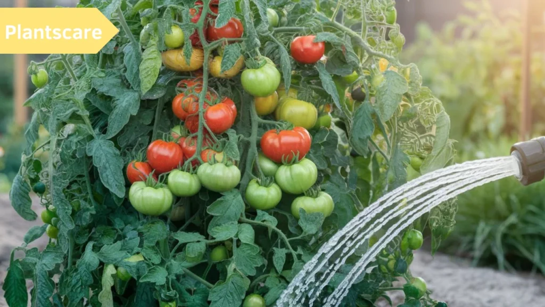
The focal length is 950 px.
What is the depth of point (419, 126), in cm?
162.0
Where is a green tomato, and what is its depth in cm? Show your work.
Location: (219, 176)
Endpoints: (197, 174), (240, 179)
Span in pixels = √((240 − 197)² + (179 − 174)²) = 43 px
Actual span ≈ 6.3 cm
Depth = focal length × actual span ÷ span in pixels = 950 × 6.3 ÷ 43 = 139.2 cm
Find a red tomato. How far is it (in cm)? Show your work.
Location: (286, 144)
Endpoints: (261, 147), (312, 140)
Span in pixels = √((312 − 261)² + (147 − 140)²) = 51 px
Actual span ≈ 7.7 cm
Depth = focal length × actual span ÷ span in pixels = 950 × 7.7 ÷ 51 = 143.4 cm
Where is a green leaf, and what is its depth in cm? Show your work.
Location: (107, 165)
Endpoints: (95, 138), (122, 196)
Span in pixels = √((122 − 95)² + (196 − 138)²) = 64 px
Actual span ≈ 9.4 cm
Depth = focal length × actual span ÷ span in pixels = 950 × 9.4 ÷ 64 = 139.5 cm
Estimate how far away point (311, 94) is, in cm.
150.3
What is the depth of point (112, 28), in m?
1.485
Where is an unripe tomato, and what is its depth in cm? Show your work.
Location: (150, 199)
Endpoints: (129, 193), (172, 204)
Span in pixels = √((172 − 129)² + (204 − 193)²) = 44 px
Actual span ≈ 6.5 cm
Depth = focal length × actual span ÷ span in pixels = 950 × 6.5 ÷ 44 = 140.3 cm
